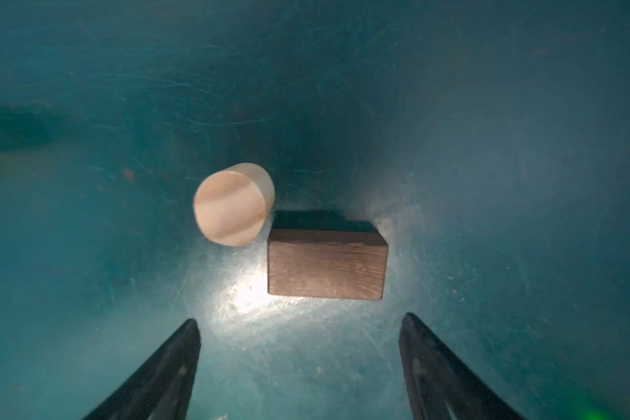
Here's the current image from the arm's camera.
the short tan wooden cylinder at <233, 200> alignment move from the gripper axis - left by 0.02 m / up by 0.04 m
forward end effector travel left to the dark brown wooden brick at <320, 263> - 0.03 m
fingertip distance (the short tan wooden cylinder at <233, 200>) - 0.05 m
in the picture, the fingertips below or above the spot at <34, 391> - above
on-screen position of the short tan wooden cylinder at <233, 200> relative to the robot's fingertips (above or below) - above
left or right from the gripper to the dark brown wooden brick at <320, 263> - right
